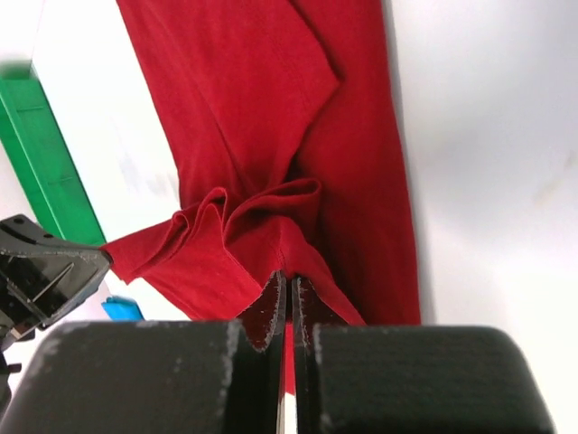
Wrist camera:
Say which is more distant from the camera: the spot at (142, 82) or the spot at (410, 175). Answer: spot at (142, 82)
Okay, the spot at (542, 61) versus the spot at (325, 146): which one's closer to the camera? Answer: spot at (542, 61)
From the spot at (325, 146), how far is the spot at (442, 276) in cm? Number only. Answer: 10.0
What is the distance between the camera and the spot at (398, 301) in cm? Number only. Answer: 21.1
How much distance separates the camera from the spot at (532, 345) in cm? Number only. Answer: 17.4
